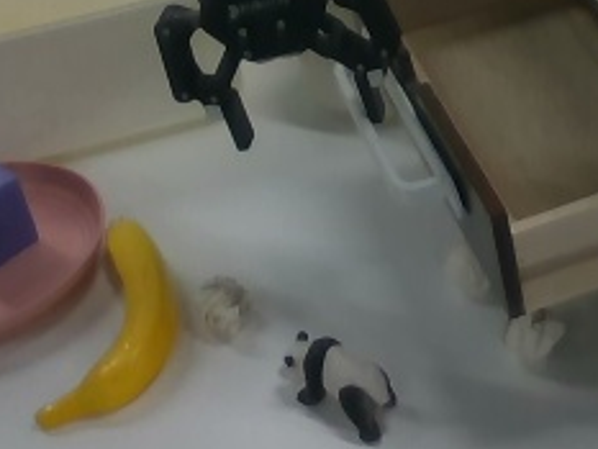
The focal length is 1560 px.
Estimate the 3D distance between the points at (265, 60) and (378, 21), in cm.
8.1
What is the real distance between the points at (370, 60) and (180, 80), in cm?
12.4
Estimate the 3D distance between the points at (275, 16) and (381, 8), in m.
0.07
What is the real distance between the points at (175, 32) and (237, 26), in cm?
4.4
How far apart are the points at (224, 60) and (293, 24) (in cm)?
5.5
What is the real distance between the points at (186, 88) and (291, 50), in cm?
7.6
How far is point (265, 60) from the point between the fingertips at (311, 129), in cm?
6.1
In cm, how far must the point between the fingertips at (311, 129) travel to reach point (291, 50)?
6.7
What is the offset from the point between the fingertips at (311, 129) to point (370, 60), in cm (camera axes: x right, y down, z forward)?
4.0, -4.5, -4.0
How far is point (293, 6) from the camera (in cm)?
95.9
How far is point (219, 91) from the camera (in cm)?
99.5
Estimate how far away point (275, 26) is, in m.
0.96
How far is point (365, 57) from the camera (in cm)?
97.6
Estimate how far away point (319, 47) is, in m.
0.96
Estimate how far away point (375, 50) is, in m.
0.97
